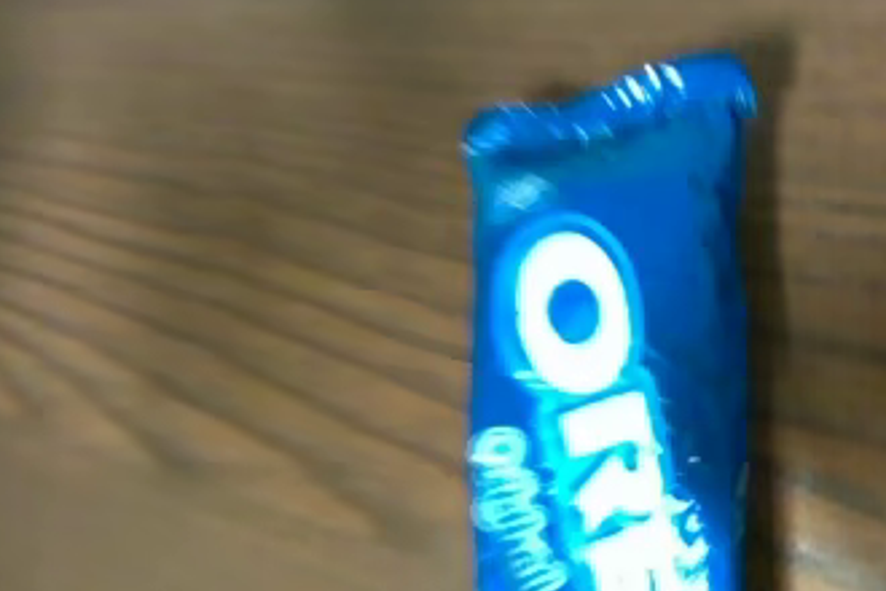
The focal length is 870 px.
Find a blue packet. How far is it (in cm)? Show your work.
Location: (608, 401)
Endpoints: (472, 493), (746, 483)
Apparent span = sqrt((746 - 472)^2 + (493 - 483)^2) = 274 px
Actual span ≈ 4.9 cm
Depth = focal length * actual span / apparent span = 870 * 4.9 / 274 = 15.6 cm
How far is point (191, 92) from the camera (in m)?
0.264
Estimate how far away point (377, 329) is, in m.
0.219
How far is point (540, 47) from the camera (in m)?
0.203
